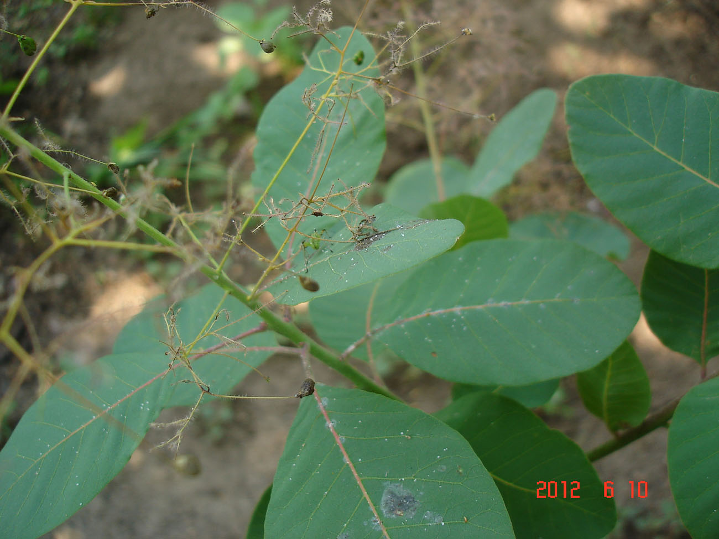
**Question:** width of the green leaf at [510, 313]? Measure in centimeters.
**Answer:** 3.2

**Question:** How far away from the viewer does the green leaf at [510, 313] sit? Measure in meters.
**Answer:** 0.140

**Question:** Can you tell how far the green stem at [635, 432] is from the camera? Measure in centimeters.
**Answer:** 15.8

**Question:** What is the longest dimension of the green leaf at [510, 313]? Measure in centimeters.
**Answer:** 6.3

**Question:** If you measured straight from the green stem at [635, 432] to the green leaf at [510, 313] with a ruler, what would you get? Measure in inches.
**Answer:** 2.0

